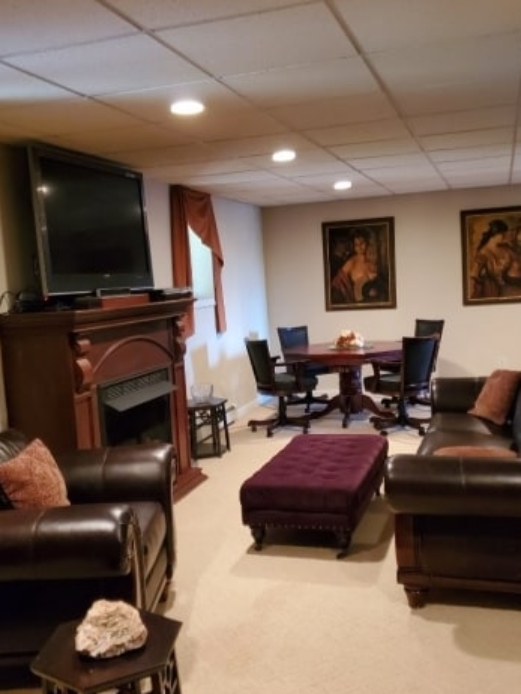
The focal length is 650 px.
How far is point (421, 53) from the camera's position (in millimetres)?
2619

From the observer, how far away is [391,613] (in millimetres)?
2789

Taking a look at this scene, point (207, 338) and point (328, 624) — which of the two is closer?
point (328, 624)

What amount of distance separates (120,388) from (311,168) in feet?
7.90

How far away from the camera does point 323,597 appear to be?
298 cm

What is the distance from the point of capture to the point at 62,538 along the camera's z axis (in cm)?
225

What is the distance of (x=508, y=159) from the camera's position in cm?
537

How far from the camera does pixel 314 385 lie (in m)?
6.47

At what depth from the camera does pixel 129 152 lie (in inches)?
168

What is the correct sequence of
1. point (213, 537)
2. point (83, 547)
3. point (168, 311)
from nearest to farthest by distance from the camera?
1. point (83, 547)
2. point (213, 537)
3. point (168, 311)

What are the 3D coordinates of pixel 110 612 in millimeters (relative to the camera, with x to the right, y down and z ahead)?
(-399, 706, 1720)

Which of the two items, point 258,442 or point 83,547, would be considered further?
point 258,442

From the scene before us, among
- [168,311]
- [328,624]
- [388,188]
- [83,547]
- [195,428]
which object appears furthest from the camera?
[388,188]

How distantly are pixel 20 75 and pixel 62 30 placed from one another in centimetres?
51

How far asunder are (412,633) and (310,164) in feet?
11.7

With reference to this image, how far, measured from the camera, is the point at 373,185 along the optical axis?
6.55 meters

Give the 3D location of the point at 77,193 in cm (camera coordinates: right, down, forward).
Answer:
(-112, -94, 404)

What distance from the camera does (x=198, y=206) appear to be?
605 centimetres

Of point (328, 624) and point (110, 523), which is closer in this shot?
point (110, 523)

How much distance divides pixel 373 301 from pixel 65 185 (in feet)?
14.9

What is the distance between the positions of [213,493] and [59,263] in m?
1.89

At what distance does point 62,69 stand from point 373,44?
47.4 inches

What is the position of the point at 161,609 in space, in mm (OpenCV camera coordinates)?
(-453, 1198, 2950)
